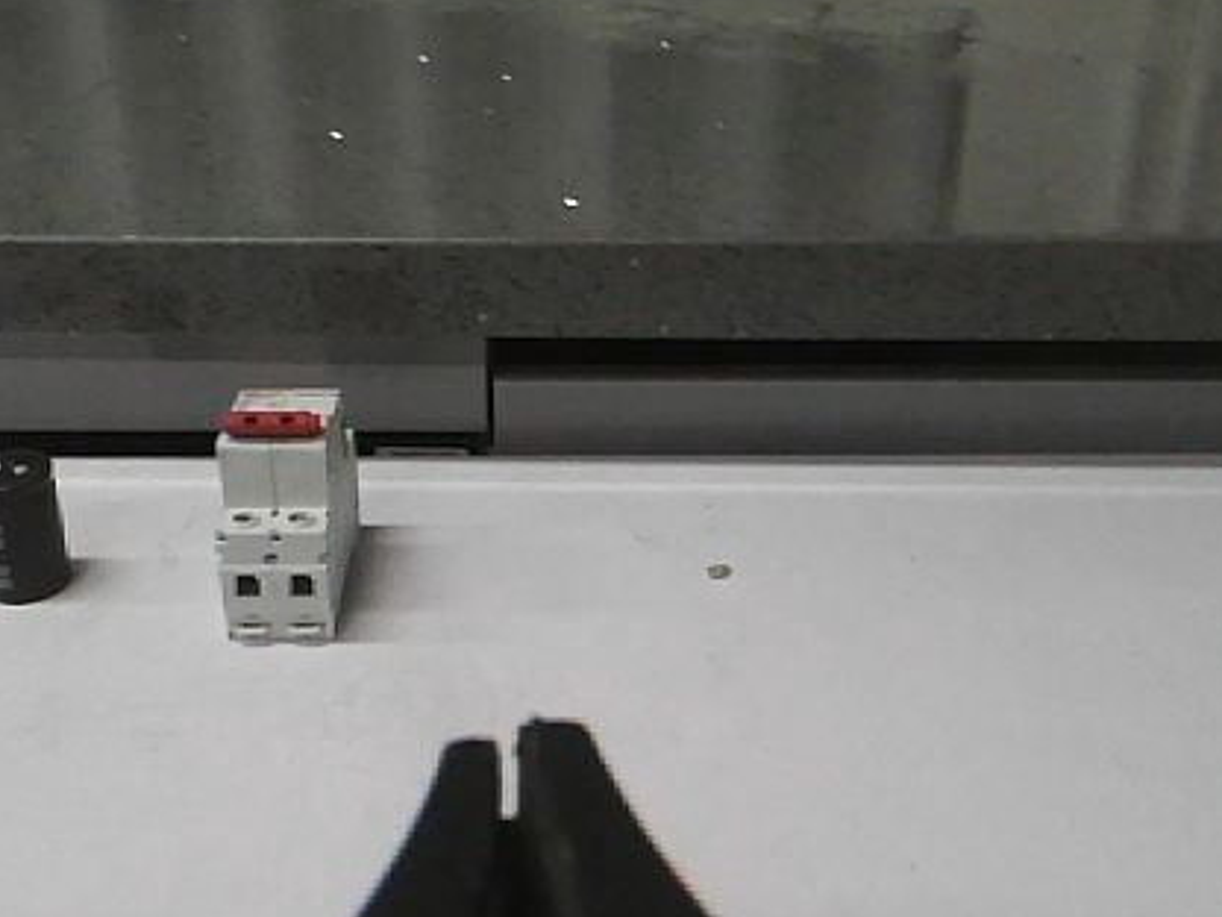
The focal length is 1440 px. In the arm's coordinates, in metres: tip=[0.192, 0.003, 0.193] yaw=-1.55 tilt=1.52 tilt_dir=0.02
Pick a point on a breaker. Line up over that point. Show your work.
Breaker: pixel (283, 521)
Going straight down, the gripper lands: below the picture
Gap right in the picture ≈ -0.076 m
Gap up in the picture ≈ 0.321 m
Picture right, in the arm's axes = (cos(yaw), sin(yaw)) = (cos(-1.55), sin(-1.55)) = (0.021, -1.000)
Picture up, in the arm's axes = (-sin(yaw), cos(yaw)) = (1.000, 0.021)
Move = gap right · picture right + gap up · picture up = -0.076 · (0.021, -1.000) + 0.321 · (1.000, 0.021) = (0.319, 0.083) m
Goal = tip + move = (0.192, 0.003) + (0.319, 0.083) = (0.511, 0.086) m
Length of the move = √(0.319² + 0.083²) = 0.330 m
Lined up already (within 0.02 m)? 0.330 ≥ 0.02, so no
